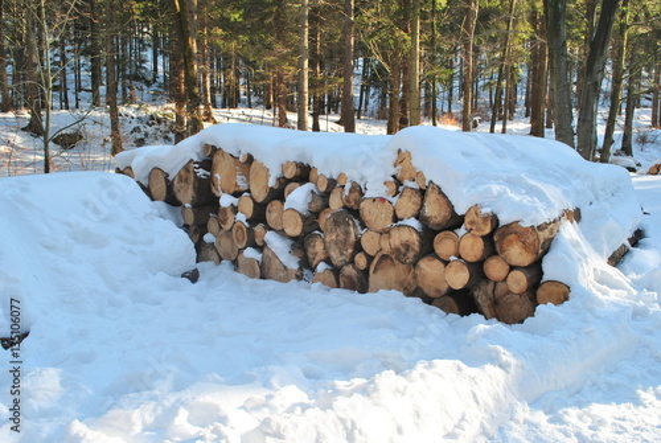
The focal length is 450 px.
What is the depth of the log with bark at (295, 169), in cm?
425.8
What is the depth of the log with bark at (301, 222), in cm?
423.8
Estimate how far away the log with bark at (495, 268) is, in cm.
329.9
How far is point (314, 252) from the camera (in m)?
4.211
